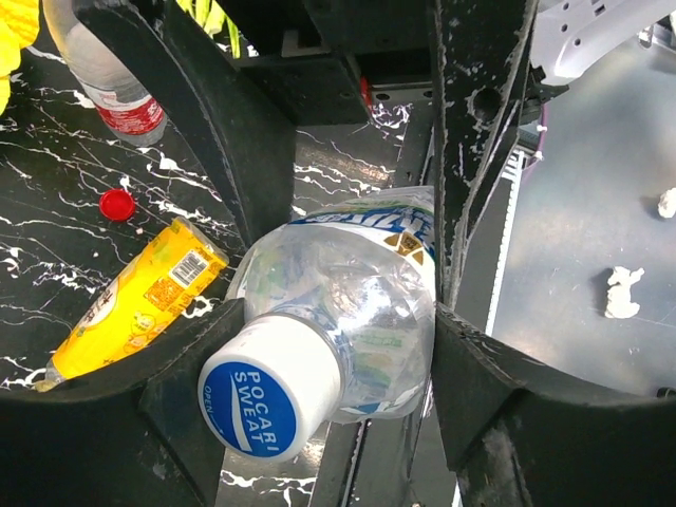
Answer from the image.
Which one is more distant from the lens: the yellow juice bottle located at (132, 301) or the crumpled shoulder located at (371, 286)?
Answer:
the yellow juice bottle
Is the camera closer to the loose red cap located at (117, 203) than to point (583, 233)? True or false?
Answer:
true
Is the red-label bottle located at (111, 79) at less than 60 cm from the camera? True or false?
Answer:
true
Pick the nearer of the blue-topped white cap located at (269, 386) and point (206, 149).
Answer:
the blue-topped white cap located at (269, 386)
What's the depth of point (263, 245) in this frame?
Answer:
0.130 m
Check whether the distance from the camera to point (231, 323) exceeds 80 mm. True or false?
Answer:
true
